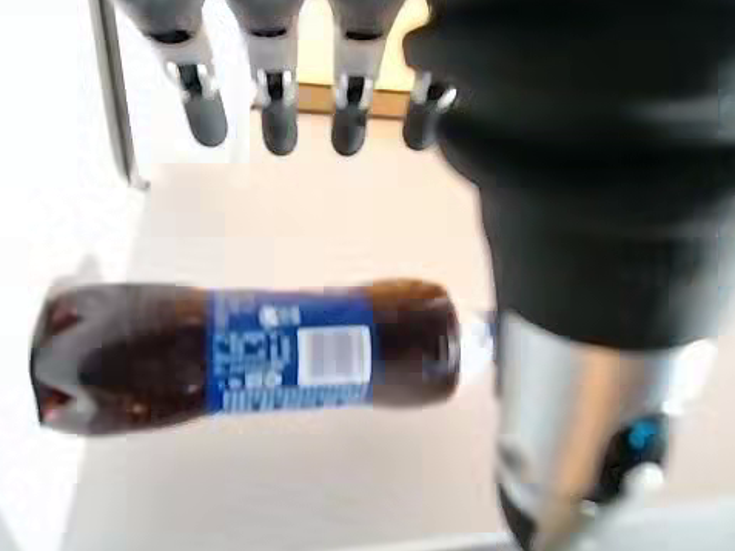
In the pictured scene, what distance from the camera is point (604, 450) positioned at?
0.087m

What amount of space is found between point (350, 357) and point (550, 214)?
106 mm

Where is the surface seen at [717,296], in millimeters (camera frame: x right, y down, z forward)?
(46, 3, 68)

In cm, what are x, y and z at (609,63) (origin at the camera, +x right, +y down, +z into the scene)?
(2.4, -2.1, 5.0)

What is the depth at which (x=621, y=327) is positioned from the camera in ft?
0.235

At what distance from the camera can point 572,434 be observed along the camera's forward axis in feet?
0.282

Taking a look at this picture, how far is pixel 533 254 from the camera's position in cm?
7.0

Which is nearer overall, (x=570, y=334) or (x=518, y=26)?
(x=518, y=26)

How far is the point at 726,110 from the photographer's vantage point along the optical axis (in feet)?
0.167

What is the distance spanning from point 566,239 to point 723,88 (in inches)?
0.88

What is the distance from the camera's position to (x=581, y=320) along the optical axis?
73 mm

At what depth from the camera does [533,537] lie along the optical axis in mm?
110

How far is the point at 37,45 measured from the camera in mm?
146

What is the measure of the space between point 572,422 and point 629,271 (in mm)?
32

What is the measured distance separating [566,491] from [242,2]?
0.109 m

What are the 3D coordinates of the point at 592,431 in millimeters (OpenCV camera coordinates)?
(38, 27, 84)

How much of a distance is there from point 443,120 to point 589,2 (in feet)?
0.076

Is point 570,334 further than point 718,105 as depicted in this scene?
Yes

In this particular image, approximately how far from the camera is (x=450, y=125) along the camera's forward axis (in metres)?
0.067
